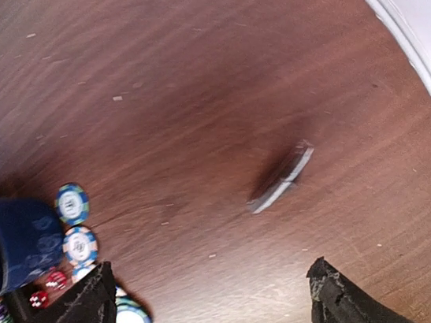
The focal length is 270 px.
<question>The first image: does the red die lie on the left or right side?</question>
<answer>Left</answer>
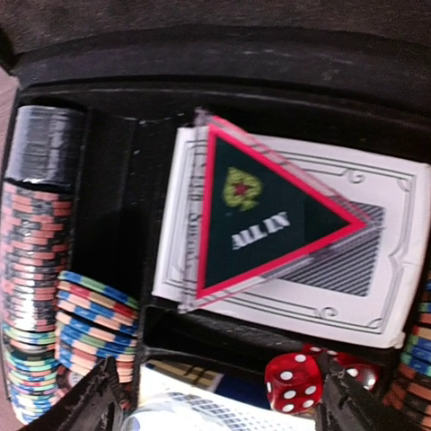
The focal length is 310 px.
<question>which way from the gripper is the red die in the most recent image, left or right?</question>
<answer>Right</answer>
